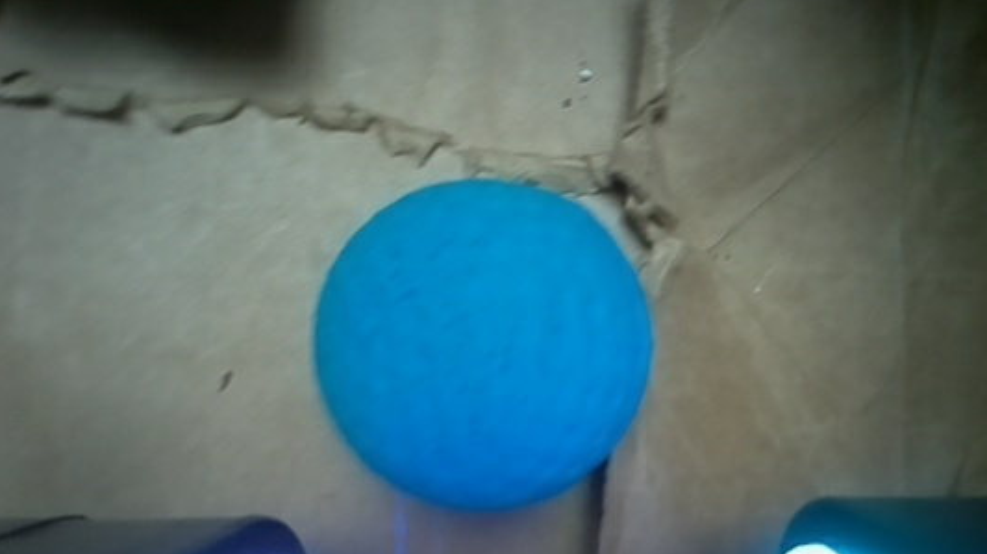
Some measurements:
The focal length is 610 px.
- the blue ball camera depth: 6 cm
- gripper opening for the blue ball: 4 cm
